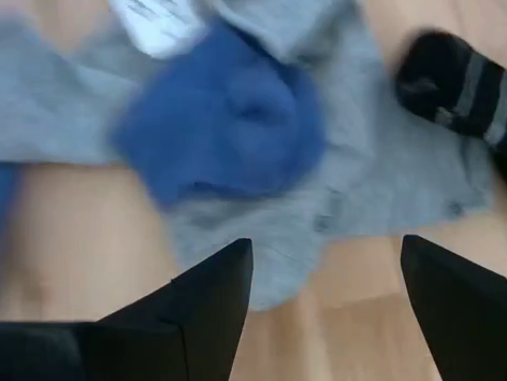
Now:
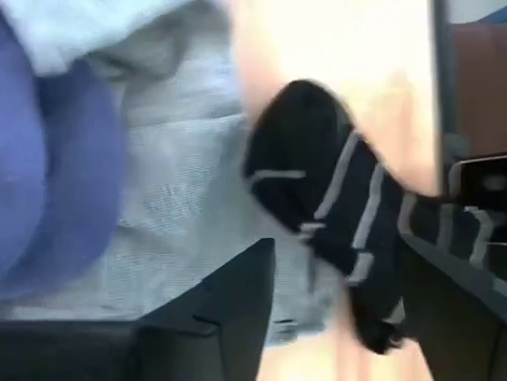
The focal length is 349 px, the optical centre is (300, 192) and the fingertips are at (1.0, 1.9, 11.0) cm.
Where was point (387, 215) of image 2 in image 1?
out of view
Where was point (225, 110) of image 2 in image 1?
[371, 66]
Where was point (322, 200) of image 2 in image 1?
[458, 100]
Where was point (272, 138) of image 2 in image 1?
[407, 68]
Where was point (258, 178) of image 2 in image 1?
[402, 93]
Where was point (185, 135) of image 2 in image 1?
[352, 85]
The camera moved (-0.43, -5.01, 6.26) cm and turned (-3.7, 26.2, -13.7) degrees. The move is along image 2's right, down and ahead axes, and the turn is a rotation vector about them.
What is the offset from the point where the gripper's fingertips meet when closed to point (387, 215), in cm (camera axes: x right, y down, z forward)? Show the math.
In image 1: out of view, so can't triangulate
Depth by eye ~ 14.7 cm
Right of the camera = (x - centre x) * depth / focal length = (387 - 300) * 14.7 / 349 = 3.7 cm
Down from the camera = (y - centre y) * depth / focal length = (215 - 192) * 14.7 / 349 = 1.0 cm
From the fingertips = (right, down, depth) - fingertips = (3.7, 1.0, 14.7) - (1.0, 1.9, 11.0) = (2.7, -0.9, 3.7) cm
Is that point where the fingertips would close? no
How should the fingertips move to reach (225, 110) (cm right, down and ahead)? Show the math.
In image 1: (371, 66)
Lens distortion: small
Without the rotation = (371, 66) rotated by (3.7, -26.2, 13.7) degrees = (242, 42)
Shift in y = 42 - 110 = -68 px
Pixels from centre = 42 - 192 = -150 px
Depth = (focal length * move down - pixels from centre * move ahead) / shift = (349 * (-5.01) - (-150) * 6.26) / (-68) = (-1748.49 - (-939)) / (-68) = -809.49 / (-68) = 11.9 cm
Right of the camera = (x - centre x) * depth / focal length = (225 - 300) * 11.9 / 349 = -2.6 cm
Down from the camera = (y - centre y) * depth / focal length = (110 - 192) * 11.9 / 349 = -2.8 cm
From the fingertips = (right, down, depth) - fingertips = (-2.6, -2.8, 11.9) - (1.0, 1.9, 11.0) = (-3.6, -4.7, 0.9) cm
Is that point where the fingertips would close? no
